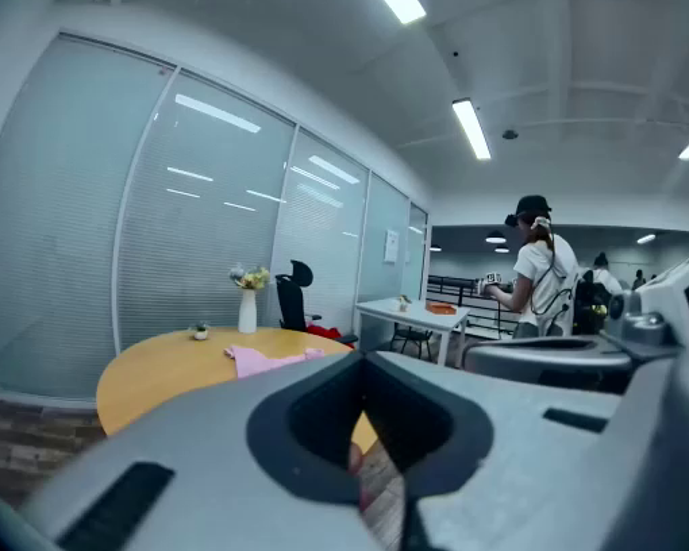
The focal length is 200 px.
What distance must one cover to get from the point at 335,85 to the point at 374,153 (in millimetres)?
965

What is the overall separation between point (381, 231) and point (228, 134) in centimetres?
202.7

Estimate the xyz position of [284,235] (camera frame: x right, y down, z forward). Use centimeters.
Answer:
(-50.1, -32.3, 164.2)

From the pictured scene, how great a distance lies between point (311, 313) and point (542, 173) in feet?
13.975

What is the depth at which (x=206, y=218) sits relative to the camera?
1198mm

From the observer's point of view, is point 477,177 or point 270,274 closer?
point 270,274

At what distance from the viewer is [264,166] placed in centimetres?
140.9

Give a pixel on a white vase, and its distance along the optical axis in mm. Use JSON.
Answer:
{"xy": [247, 309], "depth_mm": 1014}

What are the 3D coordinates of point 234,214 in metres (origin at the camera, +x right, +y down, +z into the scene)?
(-0.789, -0.420, 1.329)

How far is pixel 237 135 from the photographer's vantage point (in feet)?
3.940

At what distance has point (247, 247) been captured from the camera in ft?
4.731

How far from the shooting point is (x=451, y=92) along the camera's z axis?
1.669 meters

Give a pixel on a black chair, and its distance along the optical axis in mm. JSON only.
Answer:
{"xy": [293, 299], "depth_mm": 1298}

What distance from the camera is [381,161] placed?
2.466 metres

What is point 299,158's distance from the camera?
63.59 inches

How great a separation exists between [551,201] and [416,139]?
260.5cm

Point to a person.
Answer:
[542, 284]

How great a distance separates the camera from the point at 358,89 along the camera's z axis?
194.6 cm

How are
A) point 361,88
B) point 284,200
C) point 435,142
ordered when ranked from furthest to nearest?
point 435,142
point 361,88
point 284,200

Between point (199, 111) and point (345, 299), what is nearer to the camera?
point (199, 111)
